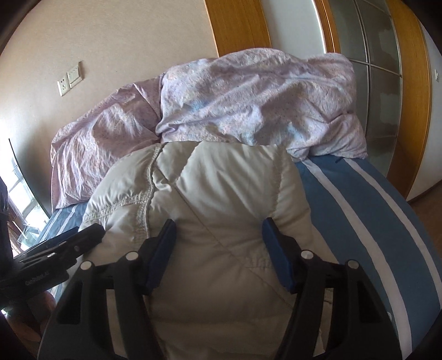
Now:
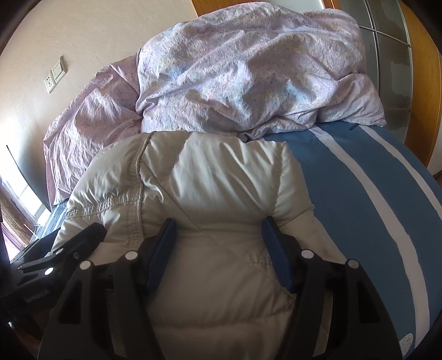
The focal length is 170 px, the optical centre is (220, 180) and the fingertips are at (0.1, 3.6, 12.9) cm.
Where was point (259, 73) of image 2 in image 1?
[268, 116]
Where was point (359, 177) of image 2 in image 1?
[339, 202]
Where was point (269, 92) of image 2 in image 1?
[273, 131]
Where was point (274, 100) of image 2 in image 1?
[277, 138]
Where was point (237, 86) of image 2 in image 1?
[250, 126]
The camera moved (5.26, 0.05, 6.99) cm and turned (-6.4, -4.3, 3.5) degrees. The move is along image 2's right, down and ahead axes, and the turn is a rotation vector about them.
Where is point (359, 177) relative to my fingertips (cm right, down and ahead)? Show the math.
Same point in image 1: (339, 202)
Lens distortion: too large to triangulate
Depth ≈ 18.8 cm
Right of the camera ≈ 20.5 cm
Down from the camera ≈ -0.4 cm
From the fingertips = (right, down, depth) - fingertips = (20.5, -0.4, 18.8) - (0.1, 3.6, 12.9) = (20.4, -4.0, 5.9) cm
Is that point where the fingertips would close? no
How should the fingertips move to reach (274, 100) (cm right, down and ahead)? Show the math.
Same point in image 1: (277, 138)
Lens distortion: too large to triangulate
Depth ≈ 28.2 cm
Right of the camera ≈ 10.2 cm
Down from the camera ≈ -15.0 cm
From the fingertips = (right, down, depth) - fingertips = (10.2, -15.0, 28.2) - (0.1, 3.6, 12.9) = (10.1, -18.6, 15.3) cm
Is that point where the fingertips would close? no
